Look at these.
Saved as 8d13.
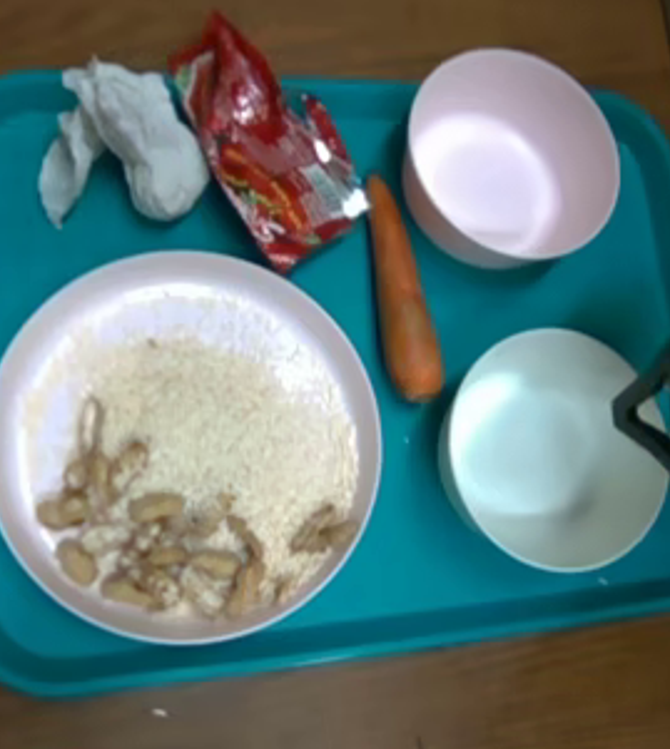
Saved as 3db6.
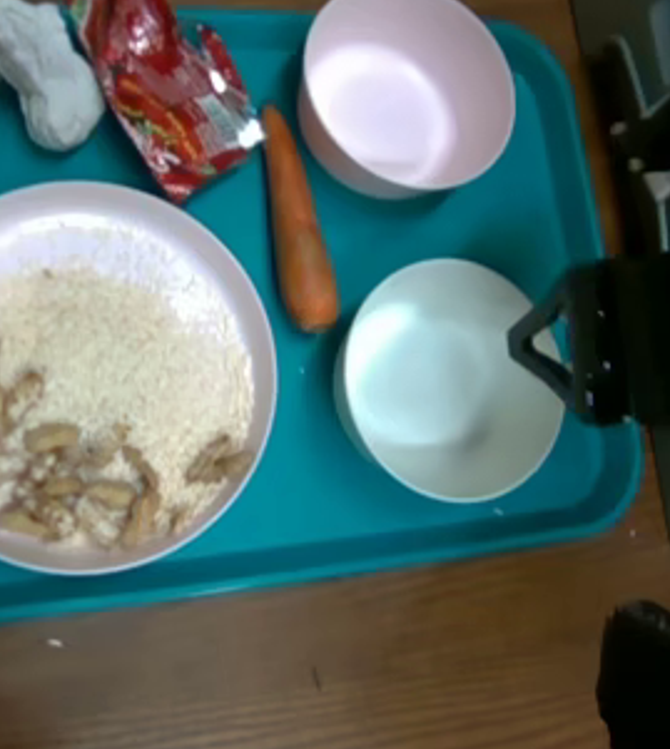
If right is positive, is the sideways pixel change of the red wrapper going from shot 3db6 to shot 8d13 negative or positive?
positive
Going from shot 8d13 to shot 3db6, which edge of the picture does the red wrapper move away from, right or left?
right
